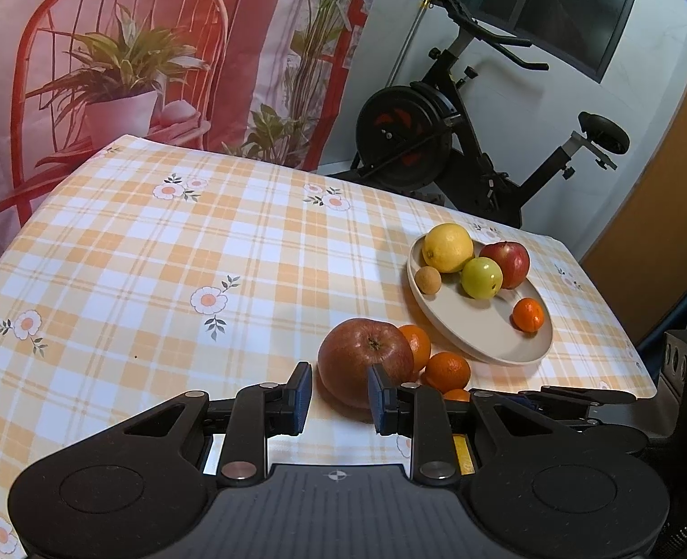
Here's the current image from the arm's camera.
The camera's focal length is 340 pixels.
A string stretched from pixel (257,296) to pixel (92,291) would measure 5.9 inches.
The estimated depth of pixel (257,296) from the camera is 11.1 inches.
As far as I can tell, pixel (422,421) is 3.2 inches from the camera.
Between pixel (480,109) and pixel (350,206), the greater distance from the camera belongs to pixel (480,109).
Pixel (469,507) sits 1.9 inches from the camera.
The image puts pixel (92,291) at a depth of 8.9 inches.
